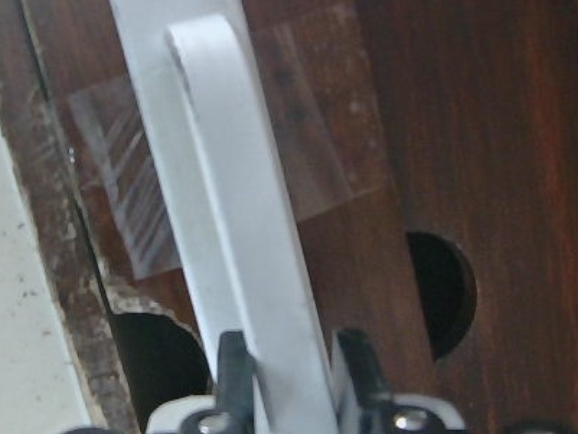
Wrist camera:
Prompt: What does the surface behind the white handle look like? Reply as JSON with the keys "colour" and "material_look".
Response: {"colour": "dark reddish-brown", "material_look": "wood"}

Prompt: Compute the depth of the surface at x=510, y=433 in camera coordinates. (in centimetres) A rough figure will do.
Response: approx. 11 centimeters

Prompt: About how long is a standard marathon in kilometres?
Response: About 42 kilometres

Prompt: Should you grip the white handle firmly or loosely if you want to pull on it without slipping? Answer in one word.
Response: Firmly

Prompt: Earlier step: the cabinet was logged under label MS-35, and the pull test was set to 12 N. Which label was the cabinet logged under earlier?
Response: Label MS-35

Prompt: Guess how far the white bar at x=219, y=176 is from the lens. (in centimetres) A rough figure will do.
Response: approx. 14 centimeters

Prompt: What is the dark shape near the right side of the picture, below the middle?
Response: It is a rounded cutout in the brown wooden panel.

